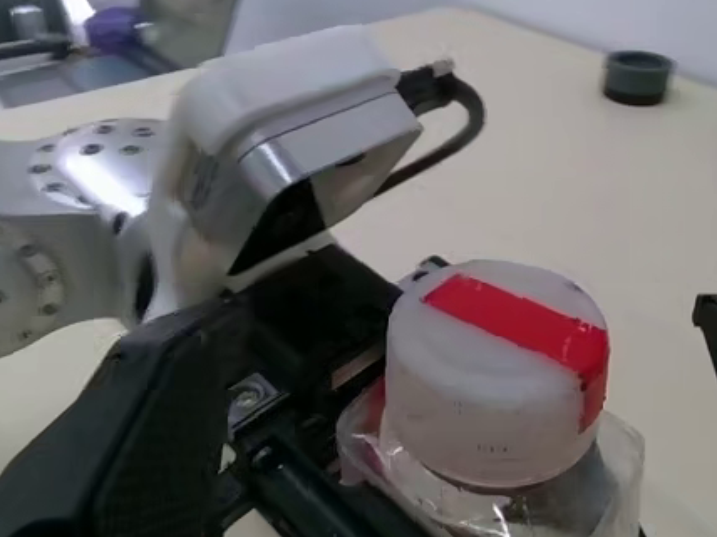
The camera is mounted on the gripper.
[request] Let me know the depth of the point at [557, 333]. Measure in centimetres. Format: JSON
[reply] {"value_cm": 11}
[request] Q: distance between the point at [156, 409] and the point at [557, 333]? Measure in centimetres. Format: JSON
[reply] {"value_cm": 6}
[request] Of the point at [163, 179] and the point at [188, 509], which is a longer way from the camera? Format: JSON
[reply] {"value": "point at [163, 179]"}
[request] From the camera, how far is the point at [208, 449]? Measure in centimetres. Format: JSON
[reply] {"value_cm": 9}
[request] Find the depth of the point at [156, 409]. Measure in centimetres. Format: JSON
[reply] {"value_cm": 7}
